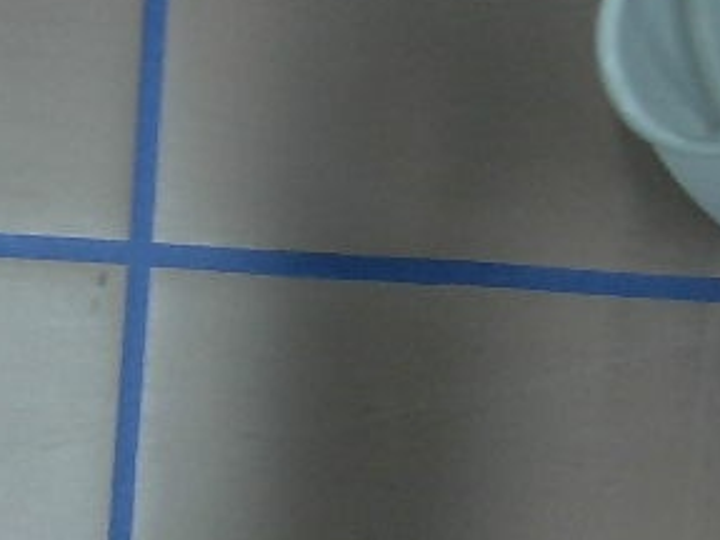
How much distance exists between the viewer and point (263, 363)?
1.574 feet

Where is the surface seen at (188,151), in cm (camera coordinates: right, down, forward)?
(-7.0, -4.8, 46.5)

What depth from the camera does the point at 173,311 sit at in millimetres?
474

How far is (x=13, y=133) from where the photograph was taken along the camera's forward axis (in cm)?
45.8

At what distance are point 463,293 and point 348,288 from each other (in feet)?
0.155

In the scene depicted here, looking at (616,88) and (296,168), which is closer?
(616,88)

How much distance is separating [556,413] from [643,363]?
4.1cm

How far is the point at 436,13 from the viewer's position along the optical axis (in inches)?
18.29

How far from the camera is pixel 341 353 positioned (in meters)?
0.481

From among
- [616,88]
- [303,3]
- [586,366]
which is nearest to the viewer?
[616,88]

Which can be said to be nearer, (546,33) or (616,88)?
(616,88)

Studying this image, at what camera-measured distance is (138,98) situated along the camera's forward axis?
46.0 centimetres

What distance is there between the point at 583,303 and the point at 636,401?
0.047 m

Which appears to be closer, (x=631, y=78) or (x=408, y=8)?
(x=631, y=78)

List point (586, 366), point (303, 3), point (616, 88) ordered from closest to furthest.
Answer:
1. point (616, 88)
2. point (303, 3)
3. point (586, 366)

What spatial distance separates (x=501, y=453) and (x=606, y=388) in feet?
0.167

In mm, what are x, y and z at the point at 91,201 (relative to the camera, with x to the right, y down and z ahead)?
(-110, -28, 464)

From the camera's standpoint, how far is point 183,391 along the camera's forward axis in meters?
0.479

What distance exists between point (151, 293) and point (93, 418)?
5.8 centimetres

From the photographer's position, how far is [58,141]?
0.460m

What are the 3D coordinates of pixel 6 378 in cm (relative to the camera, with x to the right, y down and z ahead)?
(-14.6, 4.5, 47.2)

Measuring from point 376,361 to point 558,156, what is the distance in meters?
0.112

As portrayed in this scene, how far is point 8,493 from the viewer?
47.9 centimetres
